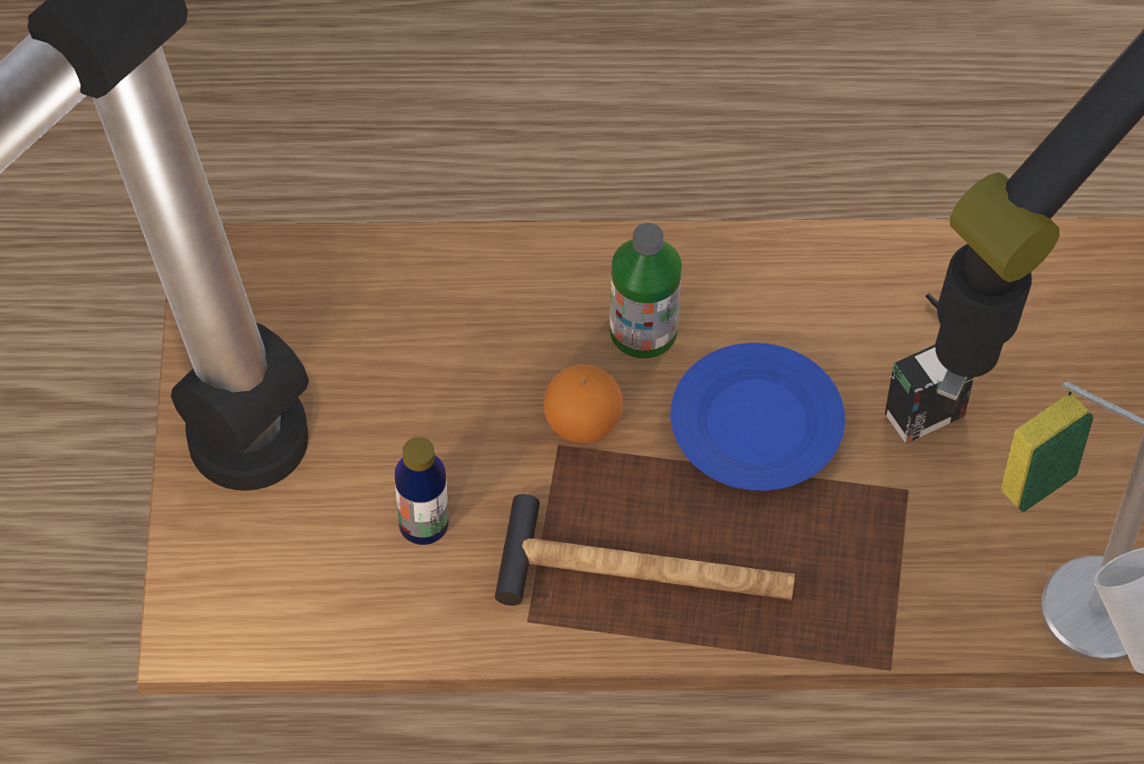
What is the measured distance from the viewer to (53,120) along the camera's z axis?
2.50 m

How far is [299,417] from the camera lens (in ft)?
9.51

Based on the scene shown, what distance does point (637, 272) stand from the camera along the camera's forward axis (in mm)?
2876

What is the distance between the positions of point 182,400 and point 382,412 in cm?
22.1

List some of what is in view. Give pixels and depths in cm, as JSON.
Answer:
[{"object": "sponge", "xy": [1047, 452], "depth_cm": 253.9}, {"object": "hammer", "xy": [618, 563], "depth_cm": 282.3}]

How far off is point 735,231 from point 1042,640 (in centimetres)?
55.7

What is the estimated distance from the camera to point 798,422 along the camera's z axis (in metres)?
2.93

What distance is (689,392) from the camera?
2943mm

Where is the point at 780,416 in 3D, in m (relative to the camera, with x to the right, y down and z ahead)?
(0.209, 0.035, 2.938)

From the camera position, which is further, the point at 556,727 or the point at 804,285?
the point at 556,727

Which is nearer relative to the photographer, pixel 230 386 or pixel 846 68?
pixel 230 386

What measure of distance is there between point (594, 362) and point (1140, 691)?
3.632 feet

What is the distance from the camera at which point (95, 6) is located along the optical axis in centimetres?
241.5

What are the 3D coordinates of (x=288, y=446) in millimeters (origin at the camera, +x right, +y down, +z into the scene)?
(-279, 64, 2879)

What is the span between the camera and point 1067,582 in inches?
111.28

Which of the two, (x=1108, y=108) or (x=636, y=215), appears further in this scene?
(x=636, y=215)

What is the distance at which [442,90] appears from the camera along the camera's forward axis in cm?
424.5

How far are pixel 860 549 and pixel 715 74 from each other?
5.031 feet
